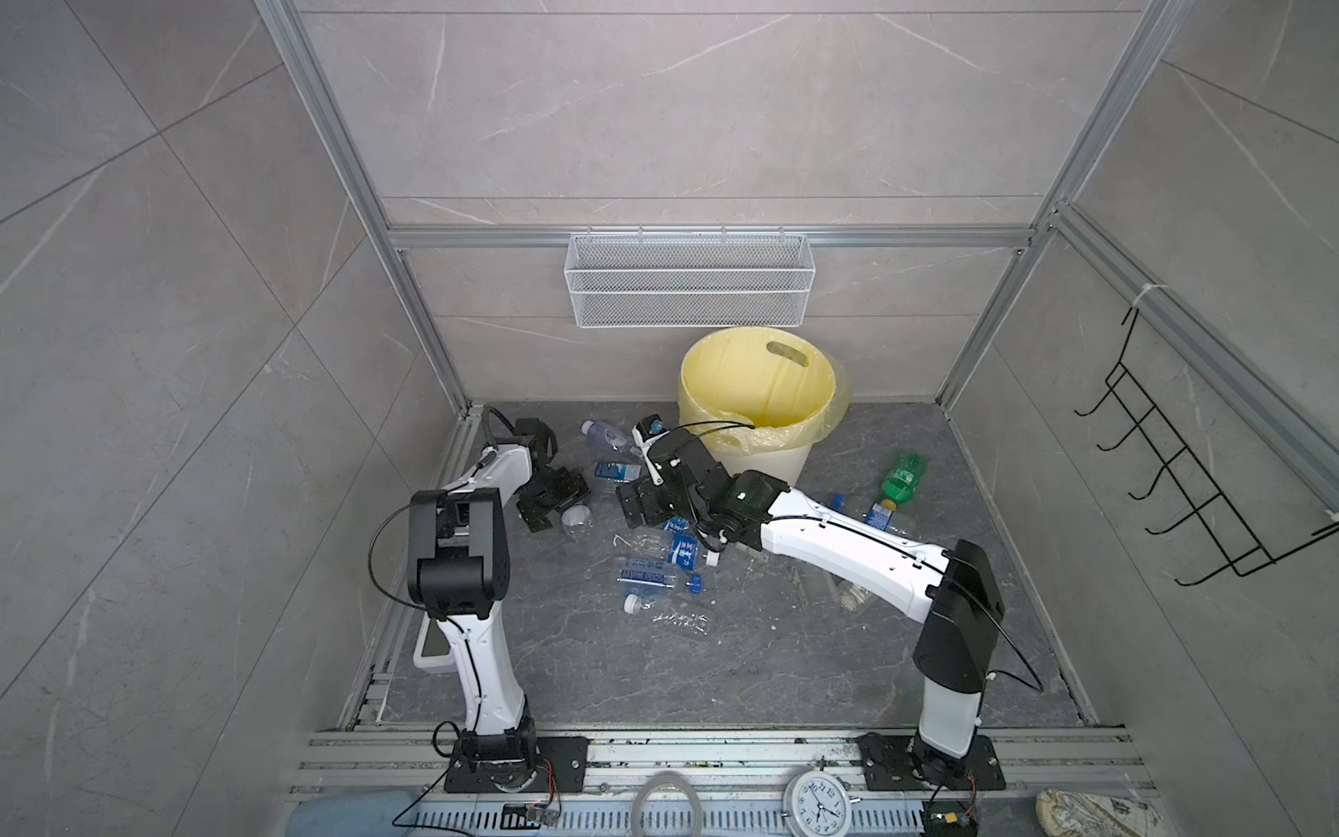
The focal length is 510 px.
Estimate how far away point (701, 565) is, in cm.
93.1
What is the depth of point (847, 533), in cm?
51.9
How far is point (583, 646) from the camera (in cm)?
86.6
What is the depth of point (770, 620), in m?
0.89
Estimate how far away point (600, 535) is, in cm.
100.1
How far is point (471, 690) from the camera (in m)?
0.61
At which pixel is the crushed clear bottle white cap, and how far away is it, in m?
(634, 605), 0.880 m
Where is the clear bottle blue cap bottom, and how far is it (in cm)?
(639, 570), 88.5 cm
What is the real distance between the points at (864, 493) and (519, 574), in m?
0.71
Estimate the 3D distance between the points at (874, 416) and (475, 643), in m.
0.99
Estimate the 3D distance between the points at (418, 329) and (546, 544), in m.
0.53
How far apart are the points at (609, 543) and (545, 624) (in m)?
0.18
